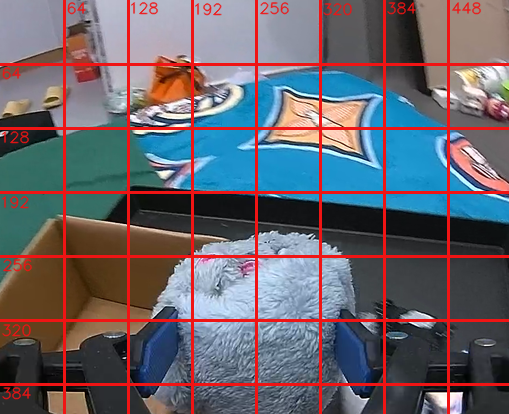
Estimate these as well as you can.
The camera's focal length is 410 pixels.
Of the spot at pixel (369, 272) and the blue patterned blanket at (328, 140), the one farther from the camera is the blue patterned blanket at (328, 140).
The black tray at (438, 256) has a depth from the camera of 36.6 centimeters.
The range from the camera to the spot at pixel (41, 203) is 49.7 centimeters.
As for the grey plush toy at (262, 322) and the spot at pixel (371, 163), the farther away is the spot at pixel (371, 163).
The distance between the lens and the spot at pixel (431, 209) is 42.7 centimeters.
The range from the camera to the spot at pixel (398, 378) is 7.4 centimeters.
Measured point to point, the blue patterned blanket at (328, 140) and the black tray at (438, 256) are 24.1 centimeters apart.
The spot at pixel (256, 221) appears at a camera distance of 42.5 centimeters.
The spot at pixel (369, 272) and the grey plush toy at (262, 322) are 26.4 centimeters apart.
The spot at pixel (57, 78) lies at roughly 209.1 centimeters from the camera.
